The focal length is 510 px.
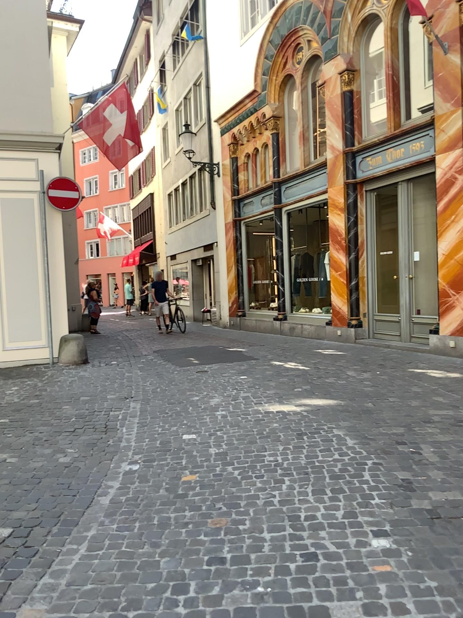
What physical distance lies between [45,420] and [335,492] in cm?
304

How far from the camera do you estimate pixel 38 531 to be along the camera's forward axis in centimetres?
282

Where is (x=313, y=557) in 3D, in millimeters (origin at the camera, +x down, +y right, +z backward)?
(1163, 377, -2385)

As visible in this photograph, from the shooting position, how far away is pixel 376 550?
95.3 inches

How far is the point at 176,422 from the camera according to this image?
4.71m

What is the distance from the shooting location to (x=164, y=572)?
2342 millimetres

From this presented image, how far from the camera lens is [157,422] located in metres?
4.73

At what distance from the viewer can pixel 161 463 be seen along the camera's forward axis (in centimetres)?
372

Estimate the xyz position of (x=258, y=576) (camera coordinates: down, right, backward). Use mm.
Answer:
(1180, 112, -2248)

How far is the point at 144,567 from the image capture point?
2.40 metres

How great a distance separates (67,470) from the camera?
12.0ft

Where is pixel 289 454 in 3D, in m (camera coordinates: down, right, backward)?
(1.08, 0.42, -3.77)

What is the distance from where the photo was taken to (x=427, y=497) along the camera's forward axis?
2.95 meters

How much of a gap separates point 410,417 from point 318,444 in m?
1.05

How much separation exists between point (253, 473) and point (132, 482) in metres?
0.80
